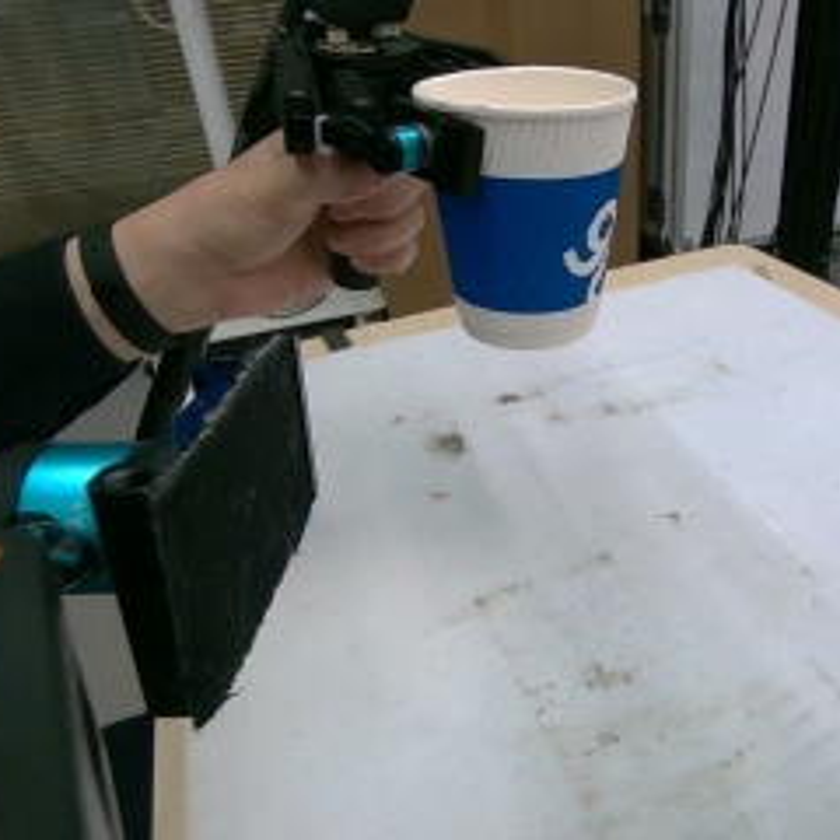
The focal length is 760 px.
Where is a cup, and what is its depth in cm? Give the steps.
Position in the image: (530, 229)
Opposite edges: (525, 68), (525, 348)
Size in pixels = 348 - 68 = 280 px
Actual size ≈ 10.5 cm
Distance from the camera = focal length · actual size / size in pixels = 760 · 10.5 / 280 = 28.5 cm
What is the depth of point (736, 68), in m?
1.327
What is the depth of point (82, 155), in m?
2.176
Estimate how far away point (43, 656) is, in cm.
5.7
